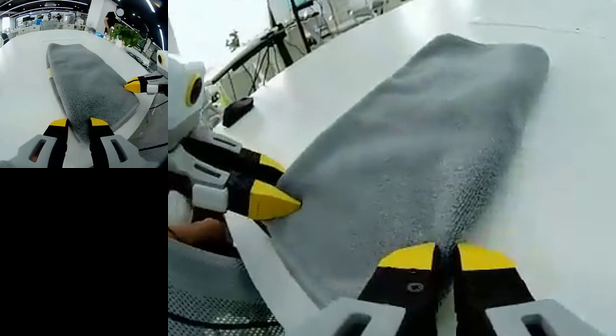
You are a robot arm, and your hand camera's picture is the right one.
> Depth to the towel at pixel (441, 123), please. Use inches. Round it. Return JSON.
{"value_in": 8}
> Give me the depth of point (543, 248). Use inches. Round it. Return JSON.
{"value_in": 5}
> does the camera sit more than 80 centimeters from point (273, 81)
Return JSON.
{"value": false}
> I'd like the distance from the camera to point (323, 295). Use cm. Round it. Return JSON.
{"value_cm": 14}
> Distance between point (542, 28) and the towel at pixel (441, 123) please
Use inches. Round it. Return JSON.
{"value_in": 14}
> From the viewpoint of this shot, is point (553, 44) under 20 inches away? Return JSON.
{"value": true}
